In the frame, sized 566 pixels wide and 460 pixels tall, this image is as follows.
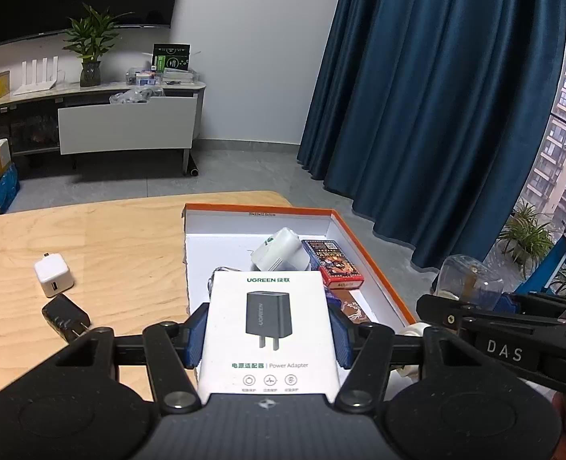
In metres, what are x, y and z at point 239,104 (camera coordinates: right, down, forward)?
(-0.252, -0.762, 1.671)

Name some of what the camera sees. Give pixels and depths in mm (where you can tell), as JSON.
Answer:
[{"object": "orange-rimmed box", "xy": [370, 256]}, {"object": "adapter box", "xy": [268, 328], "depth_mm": 113}]

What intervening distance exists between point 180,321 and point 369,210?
1.28m

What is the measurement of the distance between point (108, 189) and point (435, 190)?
141.9 cm

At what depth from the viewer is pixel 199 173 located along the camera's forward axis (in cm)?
148.0

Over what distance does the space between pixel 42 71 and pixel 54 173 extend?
0.58m

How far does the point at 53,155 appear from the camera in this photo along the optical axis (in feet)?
4.31

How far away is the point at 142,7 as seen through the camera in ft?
3.46

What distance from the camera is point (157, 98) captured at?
1062 mm

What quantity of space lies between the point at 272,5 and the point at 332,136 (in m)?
0.85

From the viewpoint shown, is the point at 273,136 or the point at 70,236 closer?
the point at 70,236

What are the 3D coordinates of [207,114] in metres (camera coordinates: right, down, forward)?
(-0.444, -0.697, 1.645)

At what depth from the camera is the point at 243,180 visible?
59.69 inches

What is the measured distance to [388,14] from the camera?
3.518 ft

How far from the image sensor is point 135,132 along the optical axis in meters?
1.10

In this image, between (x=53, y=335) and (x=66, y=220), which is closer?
(x=53, y=335)

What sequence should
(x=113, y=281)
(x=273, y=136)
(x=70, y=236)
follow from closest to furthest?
(x=113, y=281), (x=70, y=236), (x=273, y=136)

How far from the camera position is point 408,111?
1.14 metres
